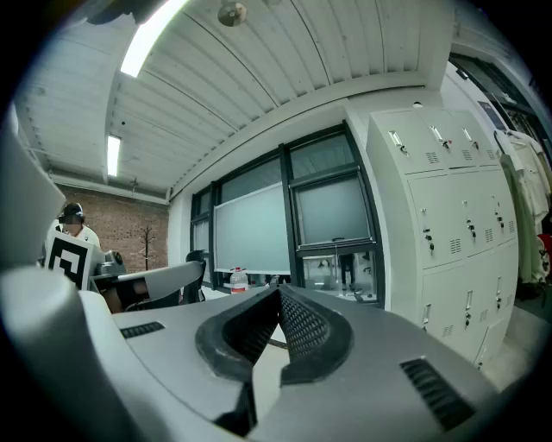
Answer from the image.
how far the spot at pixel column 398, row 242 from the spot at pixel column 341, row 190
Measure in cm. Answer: roughly 90.6 cm
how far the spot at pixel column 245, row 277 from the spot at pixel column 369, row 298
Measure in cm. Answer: roughly 157.0 cm
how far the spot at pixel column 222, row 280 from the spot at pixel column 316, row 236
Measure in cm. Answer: roughly 194.2 cm
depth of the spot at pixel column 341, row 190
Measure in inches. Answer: roughly 54.4 in
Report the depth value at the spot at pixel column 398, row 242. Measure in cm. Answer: roughly 61.7 cm
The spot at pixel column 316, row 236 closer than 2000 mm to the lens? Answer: yes
